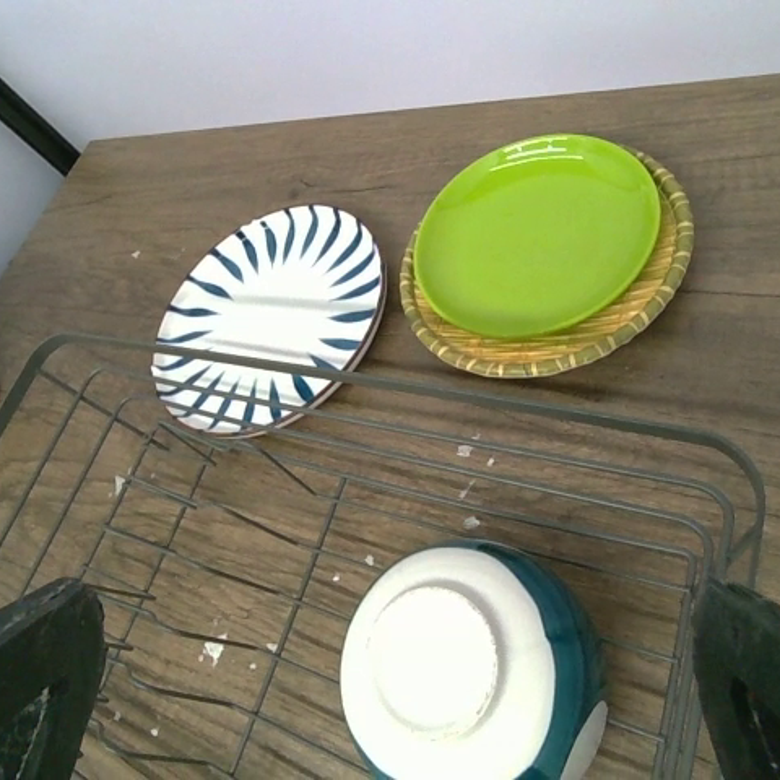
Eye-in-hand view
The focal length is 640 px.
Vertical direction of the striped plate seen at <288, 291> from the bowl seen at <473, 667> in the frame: up
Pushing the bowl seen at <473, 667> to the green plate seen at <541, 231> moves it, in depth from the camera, farther
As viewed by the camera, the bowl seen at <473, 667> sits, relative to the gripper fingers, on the right.
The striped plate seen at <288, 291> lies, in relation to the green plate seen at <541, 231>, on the left side of it in the image.
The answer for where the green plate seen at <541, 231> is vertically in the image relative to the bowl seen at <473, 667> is up.
